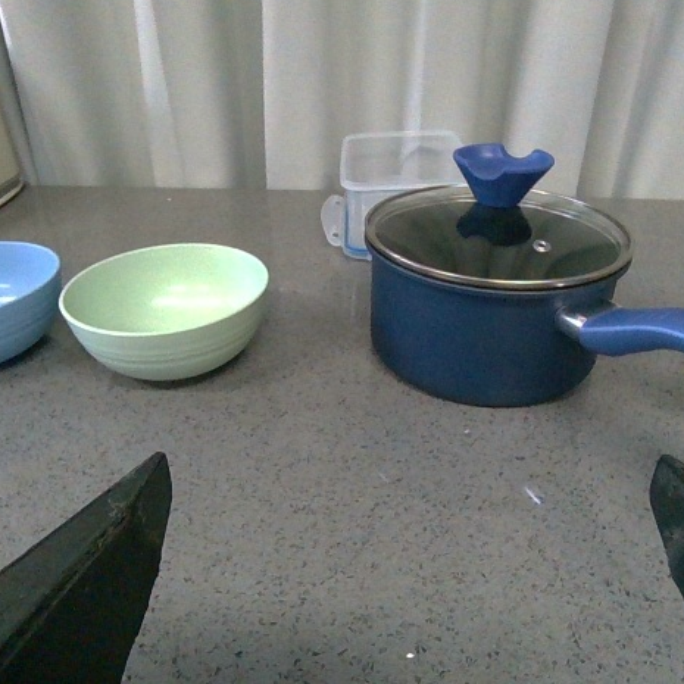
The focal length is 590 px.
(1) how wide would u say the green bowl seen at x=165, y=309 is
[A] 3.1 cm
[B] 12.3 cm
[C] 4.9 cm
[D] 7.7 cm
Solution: B
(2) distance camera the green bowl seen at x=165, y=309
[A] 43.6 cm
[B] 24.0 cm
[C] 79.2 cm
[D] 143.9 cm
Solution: A
